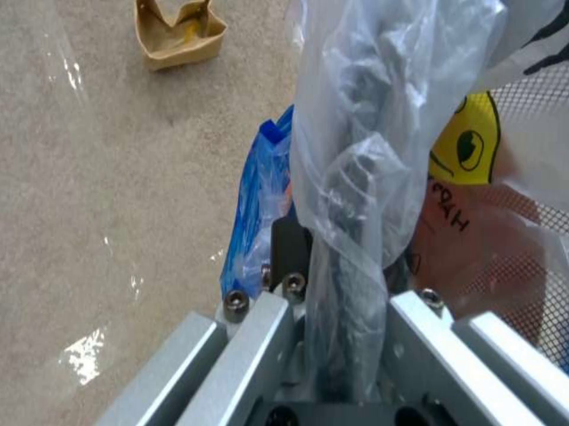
more distant of point [105, 296] / point [255, 314] ... Point [105, 296]
viewer distance to point [555, 232] ... 16.6 cm
point [566, 208] observed depth ... 16.1 cm
measured depth of point [559, 213] ... 16.3 cm
point [90, 305] camera distance ... 39.4 cm
point [566, 208] to point [559, 213] straight line ... 0.3 cm
